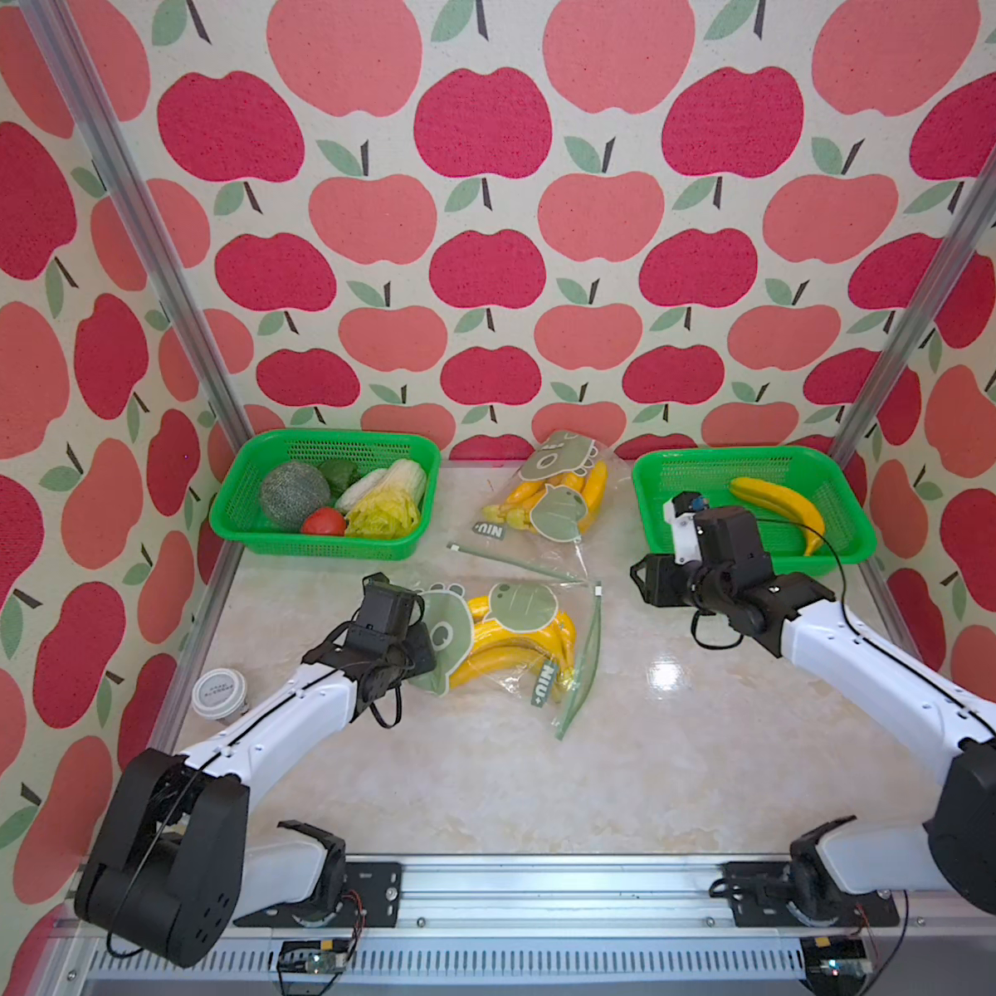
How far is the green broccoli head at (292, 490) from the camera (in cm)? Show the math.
Endpoints: (270, 468), (313, 511)
Physical size ≈ 10.4 cm
Size in the image = √((313 - 270)² + (511 - 468)²) = 61 px
Focal length ≈ 610 px
Depth = focal length · physical size / size in the image = 610 · 10.4 / 61 = 104.0 cm
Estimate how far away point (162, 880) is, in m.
0.428
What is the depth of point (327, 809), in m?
0.823
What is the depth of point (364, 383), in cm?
113.2
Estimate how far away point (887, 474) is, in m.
1.112
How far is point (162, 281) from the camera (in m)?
0.937
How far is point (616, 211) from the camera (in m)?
0.906
